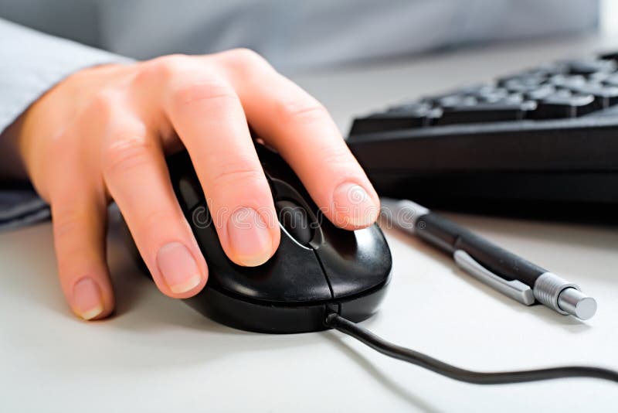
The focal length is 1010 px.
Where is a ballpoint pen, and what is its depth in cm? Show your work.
Location: (491, 261)
Endpoints: (382, 201), (592, 315)
Size in the image = √((592 - 382)² + (315 - 201)²) = 239 px
Real size ≈ 7.6 cm
Depth = focal length · real size / size in the image = 1010 · 7.6 / 239 = 32.1 cm
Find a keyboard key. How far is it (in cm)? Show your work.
Location: (483, 113)
Endpoints: (437, 120), (528, 108)
Size in the image = √((528 - 437)² + (120 - 108)²) = 92 px
Real size ≈ 3.4 cm
Depth = focal length · real size / size in the image = 1010 · 3.4 / 92 = 37.3 cm
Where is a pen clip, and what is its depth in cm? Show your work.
Location: (494, 279)
Endpoints: (453, 255), (534, 302)
Size in the image = √((534 - 453)² + (302 - 255)²) = 94 px
Real size ≈ 2.9 cm
Depth = focal length · real size / size in the image = 1010 · 2.9 / 94 = 31.2 cm
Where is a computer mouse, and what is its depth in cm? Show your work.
Location: (294, 266)
Endpoints: (178, 201), (382, 298)
Size in the image = √((382 - 178)² + (298 - 201)²) = 226 px
Real size ≈ 6.7 cm
Depth = focal length · real size / size in the image = 1010 · 6.7 / 226 = 29.9 cm
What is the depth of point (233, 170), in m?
0.307
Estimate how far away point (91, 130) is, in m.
0.363
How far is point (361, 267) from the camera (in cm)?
29.8
